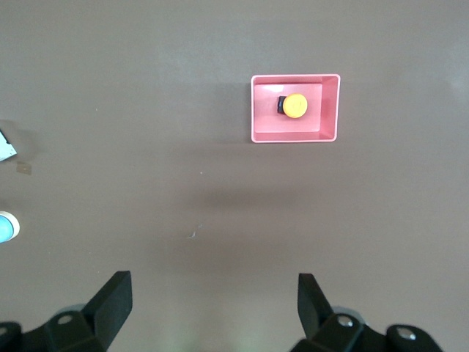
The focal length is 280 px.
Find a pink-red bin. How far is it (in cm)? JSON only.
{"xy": [327, 114], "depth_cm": 51.0}
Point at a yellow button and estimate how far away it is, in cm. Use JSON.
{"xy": [295, 105], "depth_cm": 45.9}
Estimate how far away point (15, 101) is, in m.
0.530
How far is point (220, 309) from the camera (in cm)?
64.5
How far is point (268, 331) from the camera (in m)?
0.660
